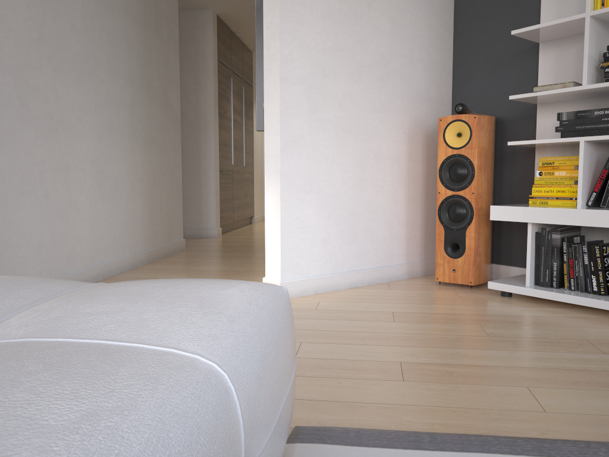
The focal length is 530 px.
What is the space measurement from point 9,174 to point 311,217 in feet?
5.02

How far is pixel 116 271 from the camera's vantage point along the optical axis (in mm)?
3606

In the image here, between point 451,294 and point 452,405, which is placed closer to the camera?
point 452,405

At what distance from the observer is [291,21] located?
2.76m

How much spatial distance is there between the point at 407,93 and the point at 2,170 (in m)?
2.31

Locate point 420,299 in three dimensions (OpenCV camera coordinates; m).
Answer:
(0.62, 0.38, 2.83)

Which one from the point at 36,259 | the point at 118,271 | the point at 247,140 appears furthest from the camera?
the point at 247,140

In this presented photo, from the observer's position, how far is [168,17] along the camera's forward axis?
4.49 m

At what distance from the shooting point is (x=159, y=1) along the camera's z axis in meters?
4.30

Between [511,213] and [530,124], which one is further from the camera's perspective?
[530,124]

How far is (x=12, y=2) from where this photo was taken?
256 cm

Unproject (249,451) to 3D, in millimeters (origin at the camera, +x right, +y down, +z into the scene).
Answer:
(-76, 306, 724)

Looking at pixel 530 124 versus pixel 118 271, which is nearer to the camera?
pixel 530 124

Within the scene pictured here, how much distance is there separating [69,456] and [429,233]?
10.9 feet

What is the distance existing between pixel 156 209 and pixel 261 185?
4.16 m

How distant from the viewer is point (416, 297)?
9.42ft

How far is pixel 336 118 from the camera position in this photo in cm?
299

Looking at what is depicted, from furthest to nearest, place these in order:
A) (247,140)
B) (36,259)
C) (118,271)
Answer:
(247,140)
(118,271)
(36,259)

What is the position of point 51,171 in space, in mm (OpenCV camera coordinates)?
(-1384, -314, 2885)

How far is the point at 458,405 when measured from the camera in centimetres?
149

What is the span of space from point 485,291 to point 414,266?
0.55 meters

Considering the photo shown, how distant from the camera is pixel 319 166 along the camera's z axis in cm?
294

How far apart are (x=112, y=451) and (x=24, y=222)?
101 inches
